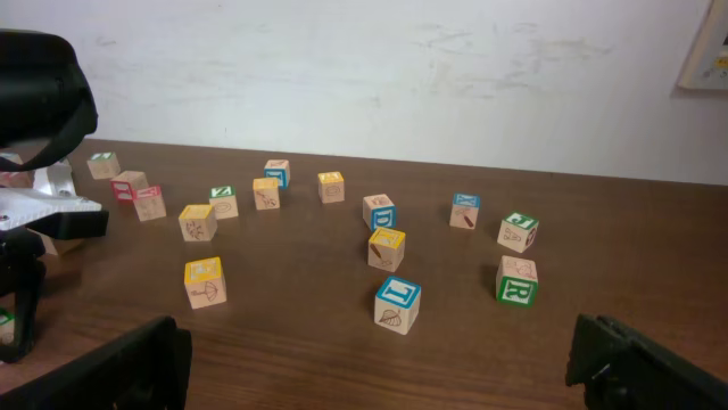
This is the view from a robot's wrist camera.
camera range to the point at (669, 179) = 22.6 inches.
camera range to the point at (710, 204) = 20.3 inches.
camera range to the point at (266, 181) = 18.8 inches.
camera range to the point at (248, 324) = 12.4 inches.
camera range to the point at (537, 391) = 10.4 inches.
